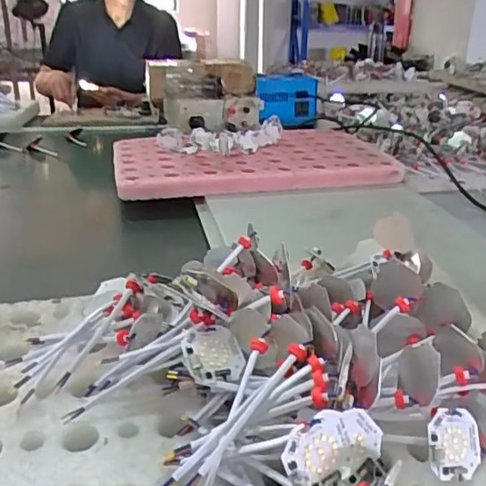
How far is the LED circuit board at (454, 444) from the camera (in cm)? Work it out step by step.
Opposite edges: (448, 408), (448, 481)
Actual size ≈ 5.2 cm
Size in the image = 481 - 408 = 73 px
Focal length ≈ 570 px
Depth = focal length × actual size / size in the image = 570 × 5.2 / 73 = 40.6 cm
